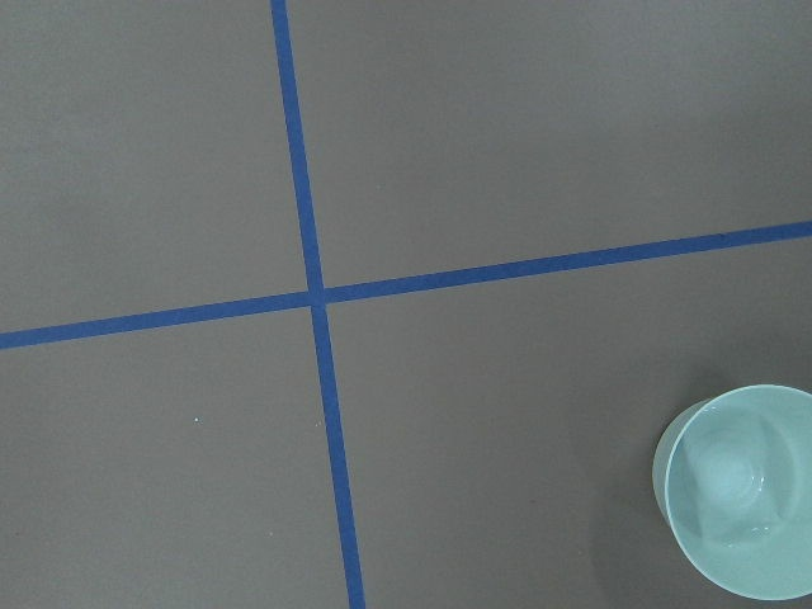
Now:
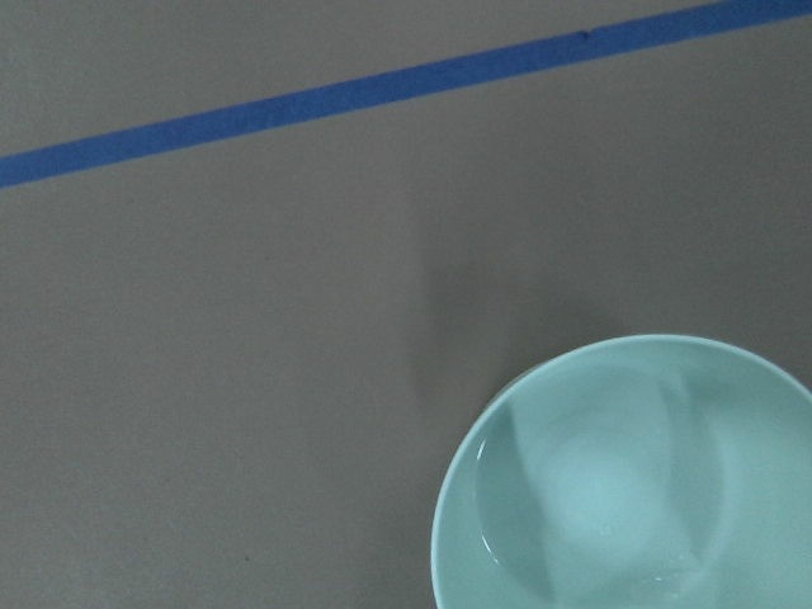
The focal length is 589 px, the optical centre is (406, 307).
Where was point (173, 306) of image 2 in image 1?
[501, 359]
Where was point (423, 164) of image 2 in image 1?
[636, 294]
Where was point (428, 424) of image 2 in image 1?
[634, 432]
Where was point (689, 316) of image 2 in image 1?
[774, 382]
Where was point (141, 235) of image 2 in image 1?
[488, 321]
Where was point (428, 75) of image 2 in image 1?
[640, 250]
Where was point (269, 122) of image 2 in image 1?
[558, 268]
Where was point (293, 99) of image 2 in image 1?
[571, 257]
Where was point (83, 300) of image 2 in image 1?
[454, 353]
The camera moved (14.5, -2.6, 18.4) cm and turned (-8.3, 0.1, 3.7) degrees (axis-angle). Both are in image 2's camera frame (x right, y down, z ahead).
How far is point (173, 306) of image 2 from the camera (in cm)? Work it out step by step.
In image 1: (501, 359)
Lens distortion: small
With the camera's turn undone = (501, 359) rotated by (8.3, -0.1, -3.7) degrees = (500, 267)
Disparity in x = 500 - 173 = 327 px
Pixels from centre = 500 - 406 = 94 px
Depth = (focal length × move right - pixels from centre × move ahead) / disparity = (589 × 14.5 - 94 × 18.4) / 327 = (8540.5 - 1729.6) / 327 = 6810.9 / 327 = 20.8 cm
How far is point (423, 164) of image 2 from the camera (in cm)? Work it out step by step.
In image 1: (636, 294)
Lens distortion: small
With the camera's turn undone = (636, 294) rotated by (8.3, -0.1, -3.7) degrees = (634, 193)
Disparity in x = 634 - 423 = 211 px
Pixels from centre = 634 - 406 = 228 px
Depth = (focal length × move right - pixels from centre × move ahead) / disparity = (589 × 14.5 - 228 × 18.4) / 211 = (8540.5 - 4195.2) / 211 = 4345.3 / 211 = 20.6 cm
